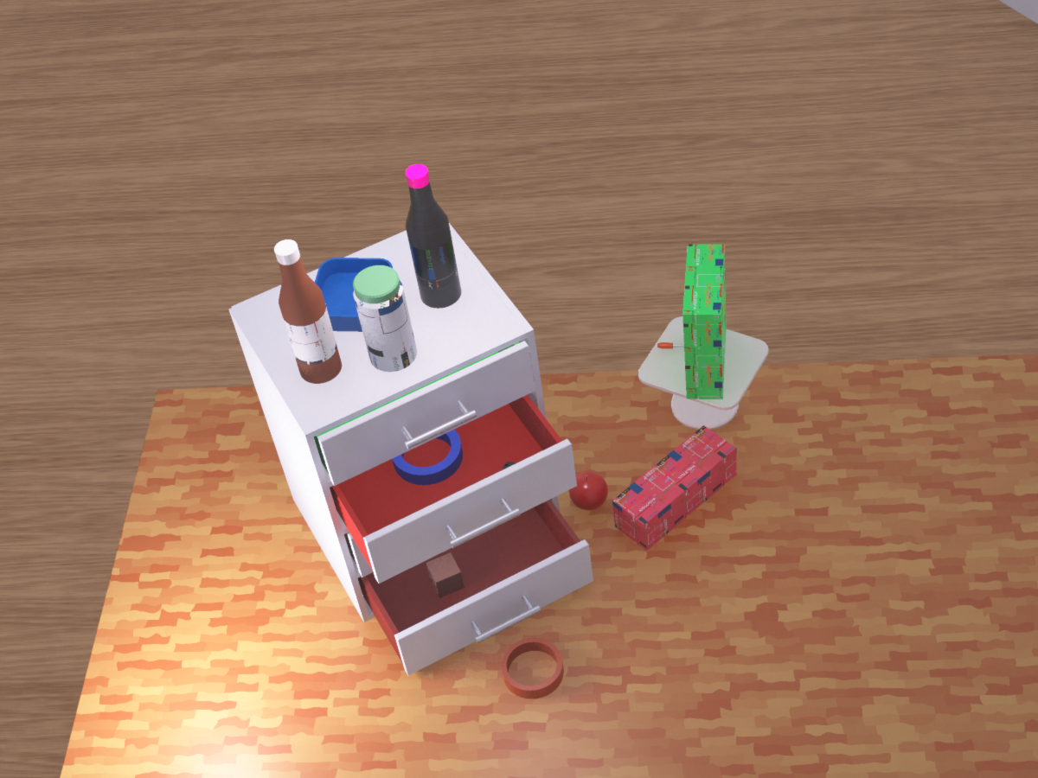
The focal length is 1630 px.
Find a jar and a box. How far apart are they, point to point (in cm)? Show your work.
Jar: at (384, 318), depth ≈ 217.4 cm
Box: at (704, 322), depth ≈ 248.1 cm
Offset in the image plane ≈ 46.2 cm
Depth offset = 248.1 - 217.4 = 30.7 cm
Distance = sqrt(offset in the image plane^2 + depth offset^2) = sqrt(46.2^2 + 30.7^2) = 55.5 cm
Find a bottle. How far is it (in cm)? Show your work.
Position in the image: (431, 243)
Edge pixels: (408, 240), (449, 232)
Apparent size = sqrt((449 - 408)^2 + (240 - 232)^2) = 42 px
Physical size ≈ 5.8 cm
Depth = focal length * physical size / apparent size = 1630 * 5.8 / 42 = 225.1 cm
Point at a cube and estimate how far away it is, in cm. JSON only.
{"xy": [445, 575], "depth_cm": 250.8}
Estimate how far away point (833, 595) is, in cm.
247.5
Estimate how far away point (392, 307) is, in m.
2.17
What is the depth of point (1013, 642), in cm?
238.7
